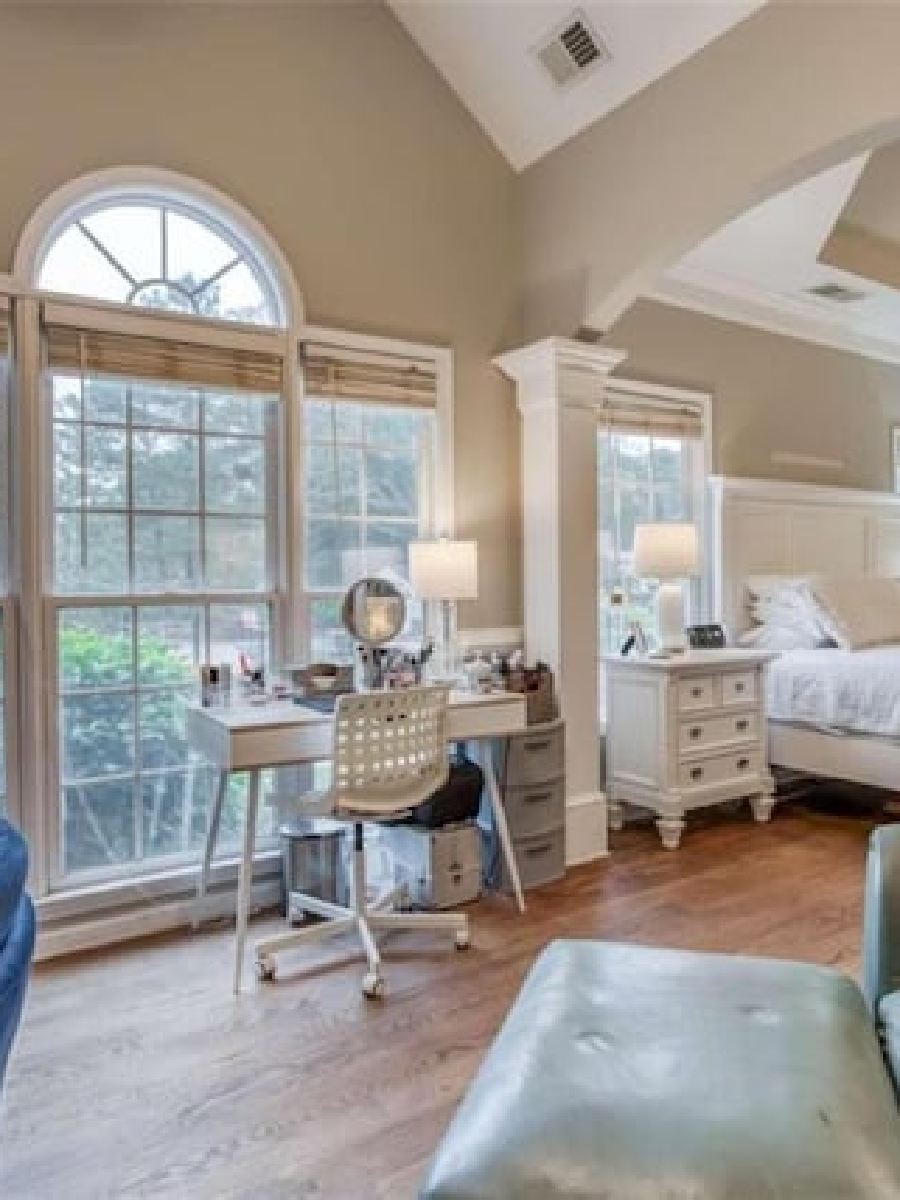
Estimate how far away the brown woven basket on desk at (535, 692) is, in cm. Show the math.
Endpoints: (512, 651), (555, 720)
Physical size ≈ 31.8 cm
Size in the image = √((555 - 512)² + (720 - 651)²) = 81 px
Focal length ≈ 850 px
Distance = focal length · physical size / size in the image = 850 · 31.8 / 81 = 333.7 cm
